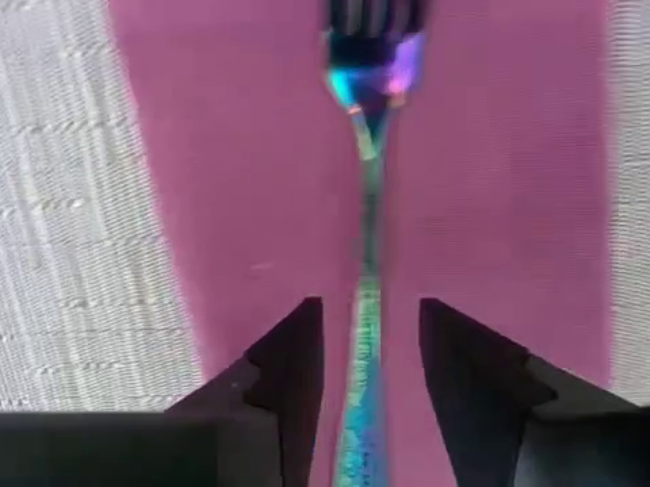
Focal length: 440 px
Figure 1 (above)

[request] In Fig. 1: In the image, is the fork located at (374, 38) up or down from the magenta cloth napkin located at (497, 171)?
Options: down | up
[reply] up
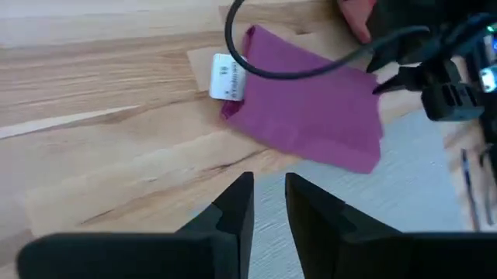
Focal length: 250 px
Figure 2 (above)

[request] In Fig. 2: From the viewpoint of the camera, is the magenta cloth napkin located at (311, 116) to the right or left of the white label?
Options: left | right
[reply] right
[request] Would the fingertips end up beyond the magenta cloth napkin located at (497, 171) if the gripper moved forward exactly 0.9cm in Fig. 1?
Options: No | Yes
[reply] No
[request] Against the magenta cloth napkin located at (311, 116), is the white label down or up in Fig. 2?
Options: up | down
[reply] up
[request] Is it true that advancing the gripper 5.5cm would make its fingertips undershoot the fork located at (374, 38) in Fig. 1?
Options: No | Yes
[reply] No
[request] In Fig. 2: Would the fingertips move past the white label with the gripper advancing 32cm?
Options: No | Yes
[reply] Yes
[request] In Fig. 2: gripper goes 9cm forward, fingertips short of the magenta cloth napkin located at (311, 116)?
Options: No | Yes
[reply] Yes
